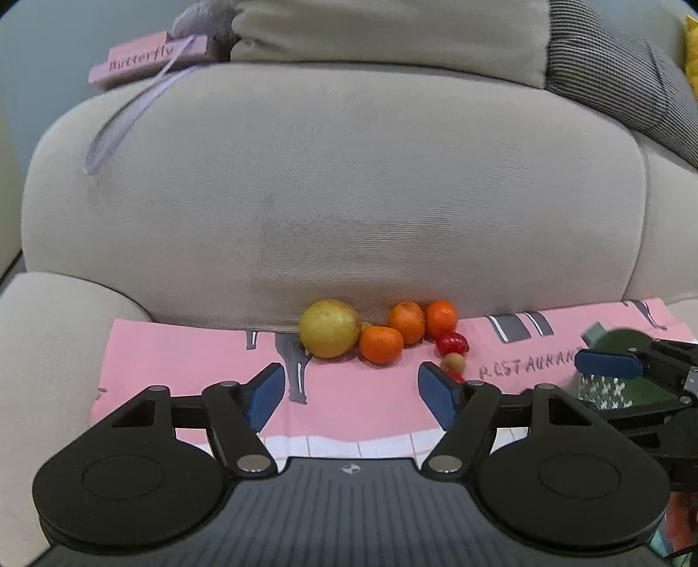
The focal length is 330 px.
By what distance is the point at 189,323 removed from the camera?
37.5 cm

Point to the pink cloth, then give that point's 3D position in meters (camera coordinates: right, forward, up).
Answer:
(183, 349), at (-0.185, 0.322, -0.064)

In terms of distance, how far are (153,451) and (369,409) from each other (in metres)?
0.265

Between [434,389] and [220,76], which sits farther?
[220,76]

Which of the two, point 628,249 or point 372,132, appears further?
point 628,249

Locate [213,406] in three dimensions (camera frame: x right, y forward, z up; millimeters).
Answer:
(-40, 84, -33)

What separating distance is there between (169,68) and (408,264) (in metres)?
0.375

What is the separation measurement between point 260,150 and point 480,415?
0.971 ft

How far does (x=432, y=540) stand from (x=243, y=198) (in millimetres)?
319

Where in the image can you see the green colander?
[619, 384]

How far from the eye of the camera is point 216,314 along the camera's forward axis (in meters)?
0.367

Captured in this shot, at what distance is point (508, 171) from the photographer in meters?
0.308

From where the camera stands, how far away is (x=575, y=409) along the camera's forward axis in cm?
7.2

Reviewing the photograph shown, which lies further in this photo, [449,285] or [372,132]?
[449,285]

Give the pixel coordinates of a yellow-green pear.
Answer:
(330, 334)

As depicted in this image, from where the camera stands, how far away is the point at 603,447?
0.052 meters

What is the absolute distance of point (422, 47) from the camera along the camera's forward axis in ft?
0.895

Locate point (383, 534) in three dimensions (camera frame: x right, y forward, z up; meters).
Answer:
(0.005, 0.042, -0.040)

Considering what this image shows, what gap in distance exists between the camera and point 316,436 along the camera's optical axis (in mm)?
266

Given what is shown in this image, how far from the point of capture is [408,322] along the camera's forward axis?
34.4cm
